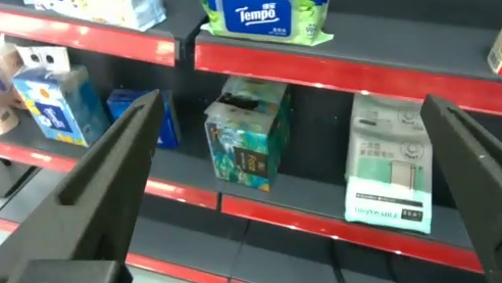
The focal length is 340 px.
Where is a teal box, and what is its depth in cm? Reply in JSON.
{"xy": [58, 93], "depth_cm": 70.8}
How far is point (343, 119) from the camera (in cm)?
88.7
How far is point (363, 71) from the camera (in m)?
0.448
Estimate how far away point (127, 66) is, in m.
0.922
